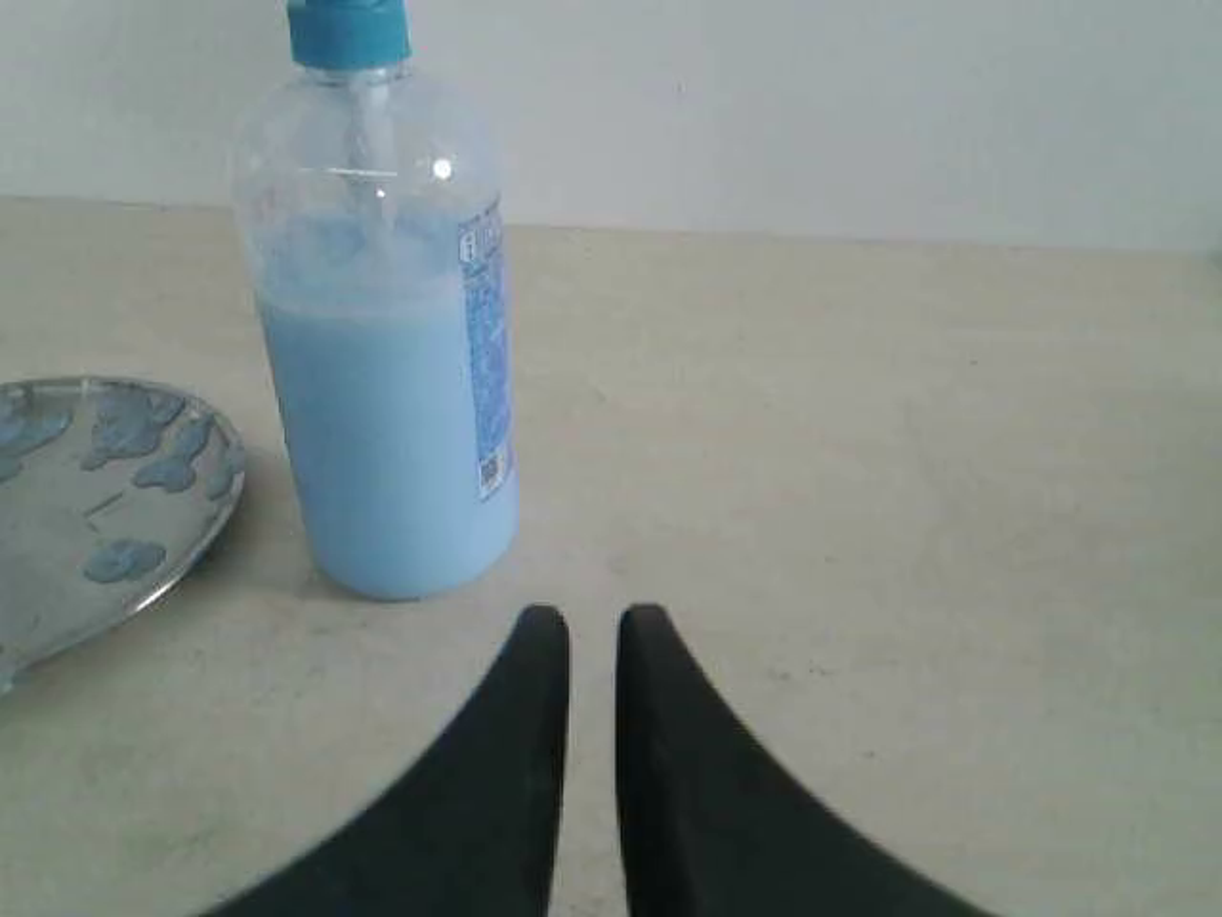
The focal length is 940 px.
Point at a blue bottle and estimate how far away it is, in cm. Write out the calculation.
Location: (386, 363)
Opposite edges: (258, 314), (507, 275)
Size in pixels = √((507 − 258)² + (314 − 275)²) = 252 px
True size ≈ 8.3 cm
Distance = focal length × true size / size in pixels = 940 × 8.3 / 252 = 31.0 cm
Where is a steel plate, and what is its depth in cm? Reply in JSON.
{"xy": [98, 503], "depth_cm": 40.7}
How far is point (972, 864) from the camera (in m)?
0.28
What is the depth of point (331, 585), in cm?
37.1
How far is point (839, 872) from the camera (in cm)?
6.5
